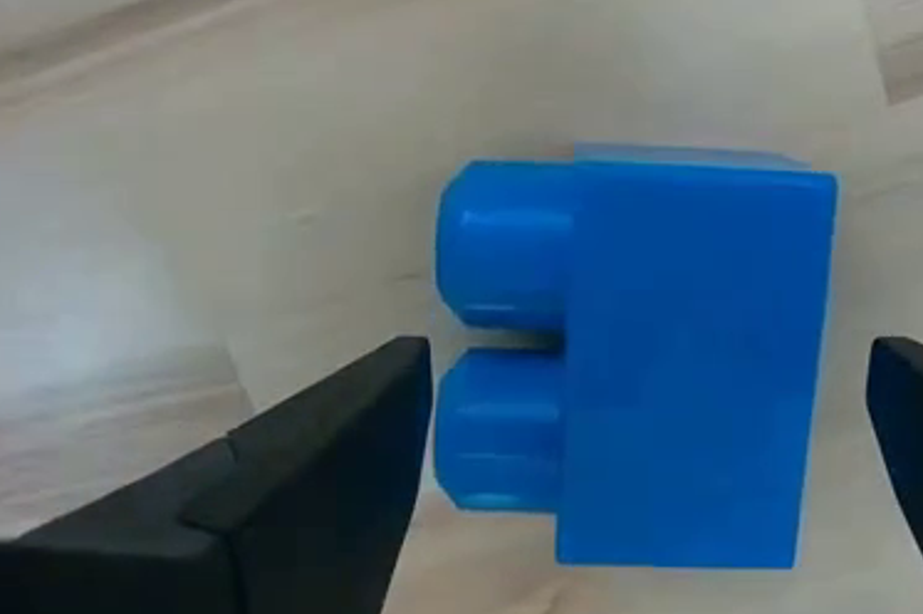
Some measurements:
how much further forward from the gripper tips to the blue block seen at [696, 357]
0.8 cm

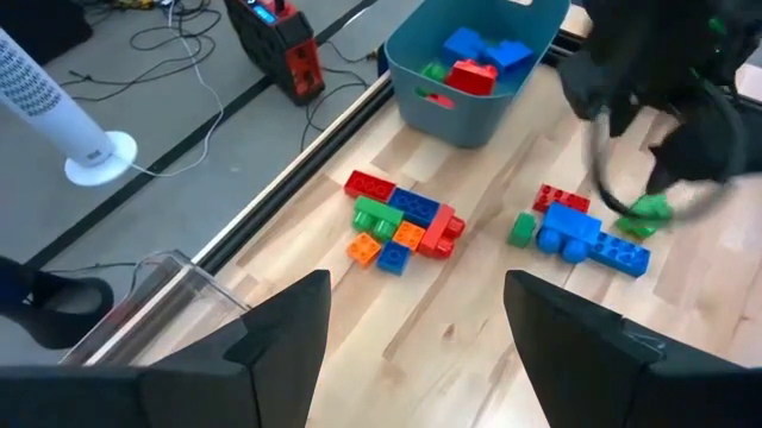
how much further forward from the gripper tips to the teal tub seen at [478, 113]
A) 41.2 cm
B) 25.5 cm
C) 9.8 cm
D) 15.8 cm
A) 41.2 cm

